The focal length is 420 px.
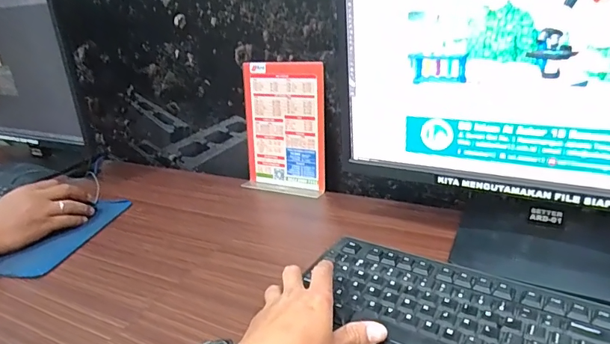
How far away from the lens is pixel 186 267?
541 millimetres

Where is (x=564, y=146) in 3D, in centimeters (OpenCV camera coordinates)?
(27.1, -2.6, 44.5)

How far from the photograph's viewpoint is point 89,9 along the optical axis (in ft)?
2.841

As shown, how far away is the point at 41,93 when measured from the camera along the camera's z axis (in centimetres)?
82.5

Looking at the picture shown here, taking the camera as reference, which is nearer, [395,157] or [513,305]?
[513,305]

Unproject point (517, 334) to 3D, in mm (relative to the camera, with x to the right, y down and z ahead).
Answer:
(185, 142, 369)

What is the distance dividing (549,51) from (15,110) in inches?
37.83

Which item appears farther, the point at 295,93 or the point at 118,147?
the point at 118,147

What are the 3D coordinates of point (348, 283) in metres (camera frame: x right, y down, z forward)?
(0.046, 0.118, 0.450)

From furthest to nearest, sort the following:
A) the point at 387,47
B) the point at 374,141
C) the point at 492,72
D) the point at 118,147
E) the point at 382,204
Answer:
the point at 118,147 → the point at 382,204 → the point at 374,141 → the point at 387,47 → the point at 492,72

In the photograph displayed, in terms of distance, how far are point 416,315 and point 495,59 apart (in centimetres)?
27.7

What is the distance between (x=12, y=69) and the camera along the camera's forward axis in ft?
2.754

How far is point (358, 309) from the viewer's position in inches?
16.44

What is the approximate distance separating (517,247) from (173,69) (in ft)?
2.149

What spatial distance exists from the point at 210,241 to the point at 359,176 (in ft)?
0.872

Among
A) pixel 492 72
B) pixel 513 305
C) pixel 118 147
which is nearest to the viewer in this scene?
pixel 513 305

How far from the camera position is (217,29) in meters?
0.734

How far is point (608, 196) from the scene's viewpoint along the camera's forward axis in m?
0.438

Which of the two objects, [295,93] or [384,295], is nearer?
[384,295]

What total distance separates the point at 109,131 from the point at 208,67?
1.089ft

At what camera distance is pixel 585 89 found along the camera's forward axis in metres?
0.417

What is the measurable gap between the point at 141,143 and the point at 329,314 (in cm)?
71.3

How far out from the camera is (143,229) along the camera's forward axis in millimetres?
640
